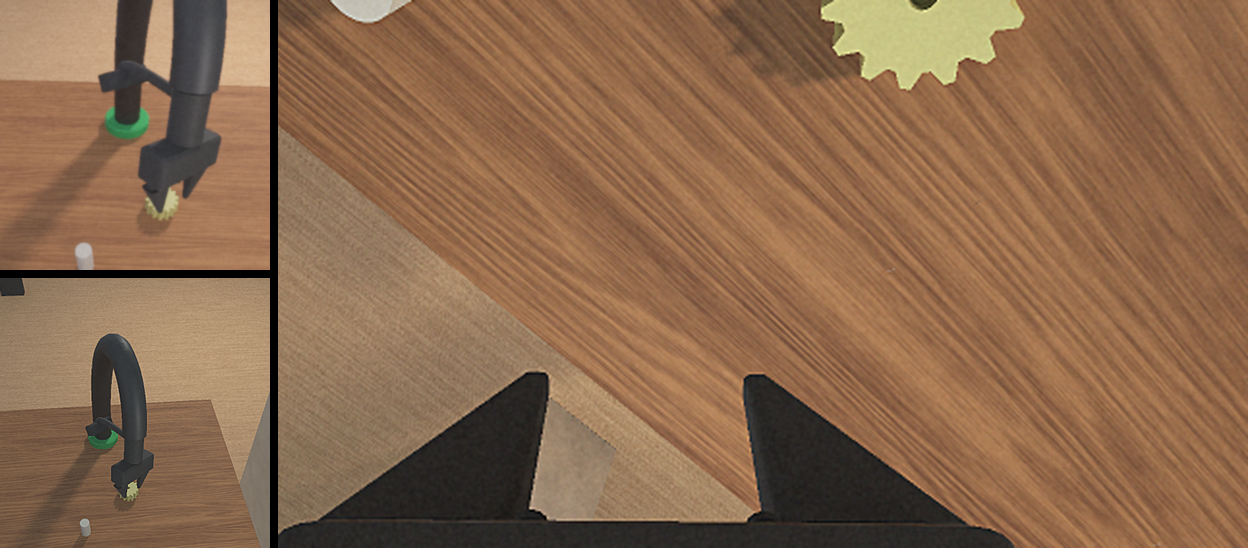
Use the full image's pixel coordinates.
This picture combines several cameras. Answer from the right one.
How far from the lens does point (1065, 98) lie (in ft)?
0.738

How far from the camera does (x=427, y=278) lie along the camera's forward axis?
130.0cm

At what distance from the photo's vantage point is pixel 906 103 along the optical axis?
0.754 feet

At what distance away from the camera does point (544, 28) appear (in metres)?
0.223

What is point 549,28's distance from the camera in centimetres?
22.3

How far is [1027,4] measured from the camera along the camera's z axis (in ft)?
0.683

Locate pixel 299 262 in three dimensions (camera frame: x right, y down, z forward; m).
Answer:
(-0.972, -0.022, 1.316)

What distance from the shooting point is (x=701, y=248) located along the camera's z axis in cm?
27.5

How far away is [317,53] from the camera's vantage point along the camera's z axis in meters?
0.236

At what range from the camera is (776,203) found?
25.9 centimetres
